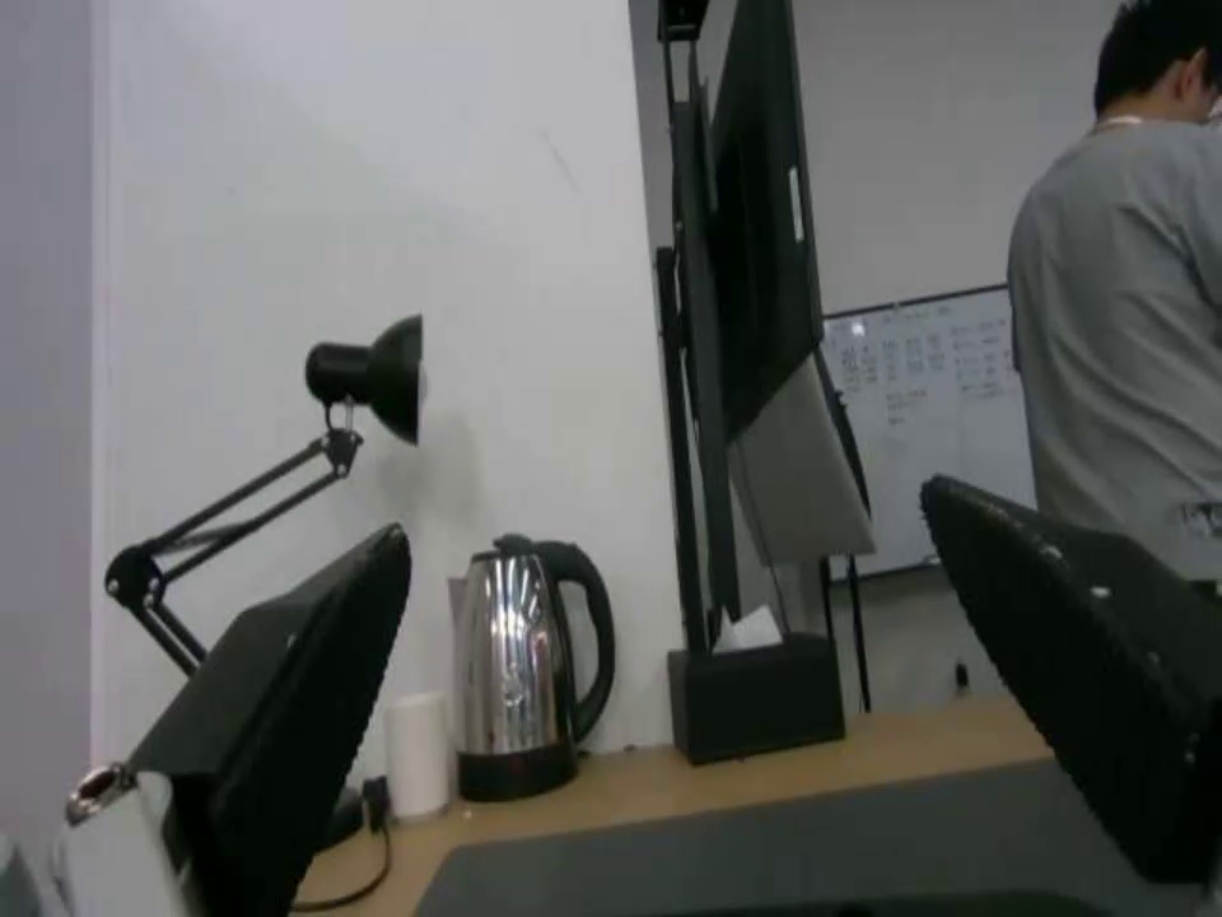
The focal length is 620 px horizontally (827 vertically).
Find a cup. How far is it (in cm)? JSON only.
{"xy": [418, 724], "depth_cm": 71.2}
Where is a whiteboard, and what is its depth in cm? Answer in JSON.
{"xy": [923, 371], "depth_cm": 271.6}
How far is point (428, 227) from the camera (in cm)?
95.0
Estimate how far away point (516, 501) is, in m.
0.905
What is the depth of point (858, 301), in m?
2.897
